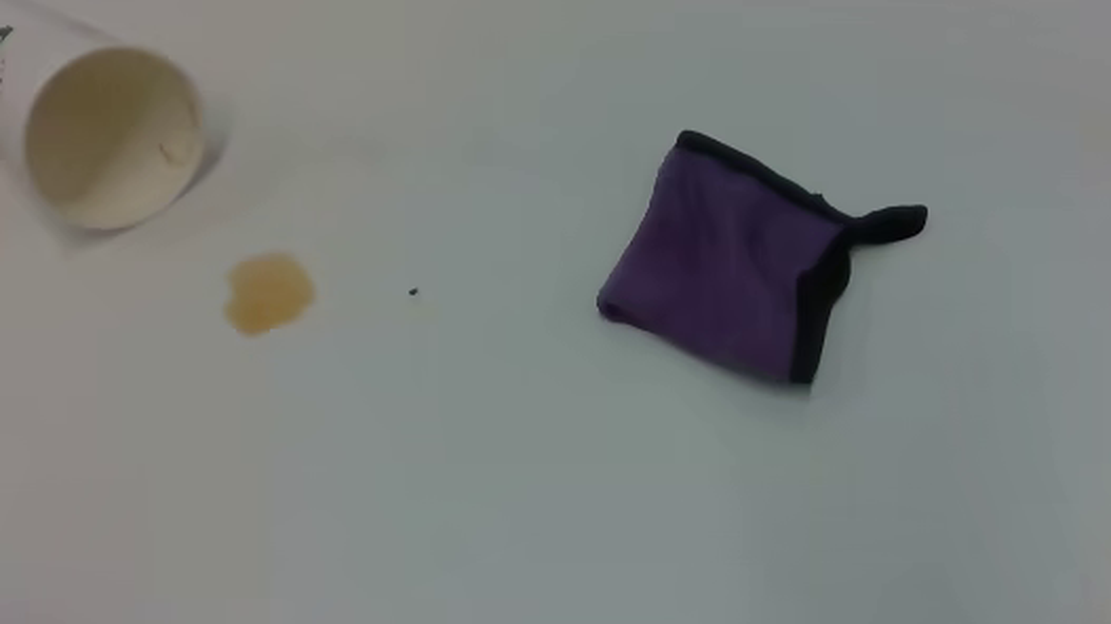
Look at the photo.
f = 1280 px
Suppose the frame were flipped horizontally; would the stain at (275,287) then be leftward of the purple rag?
No
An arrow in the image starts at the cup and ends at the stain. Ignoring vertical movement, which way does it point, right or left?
Right
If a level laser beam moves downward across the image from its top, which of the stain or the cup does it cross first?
The cup
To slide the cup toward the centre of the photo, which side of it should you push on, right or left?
Left
